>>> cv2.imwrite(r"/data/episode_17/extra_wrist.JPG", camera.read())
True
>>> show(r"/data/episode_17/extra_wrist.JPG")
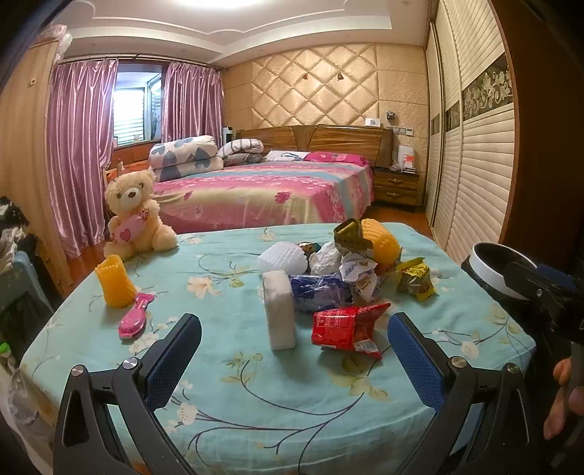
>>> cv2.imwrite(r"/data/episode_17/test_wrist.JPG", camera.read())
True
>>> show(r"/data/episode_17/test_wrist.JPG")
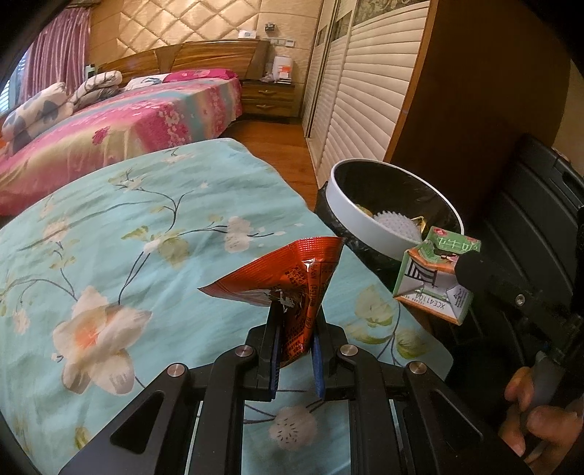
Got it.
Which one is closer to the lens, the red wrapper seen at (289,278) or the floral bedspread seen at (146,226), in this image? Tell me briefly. the red wrapper
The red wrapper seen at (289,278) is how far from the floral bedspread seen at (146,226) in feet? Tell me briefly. roughly 0.7 ft
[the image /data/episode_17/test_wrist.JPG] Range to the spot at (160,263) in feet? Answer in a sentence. It's roughly 0.6 ft from the lens.
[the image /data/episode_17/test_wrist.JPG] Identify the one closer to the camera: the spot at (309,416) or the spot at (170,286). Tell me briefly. The spot at (309,416), by the look of it.
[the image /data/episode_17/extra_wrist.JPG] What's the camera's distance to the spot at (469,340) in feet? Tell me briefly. Roughly 0.8 ft.
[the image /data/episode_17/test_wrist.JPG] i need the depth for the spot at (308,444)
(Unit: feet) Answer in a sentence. Its depth is about 0.4 ft.
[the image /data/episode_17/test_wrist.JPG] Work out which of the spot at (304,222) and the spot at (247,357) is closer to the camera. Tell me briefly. Going with the spot at (247,357).
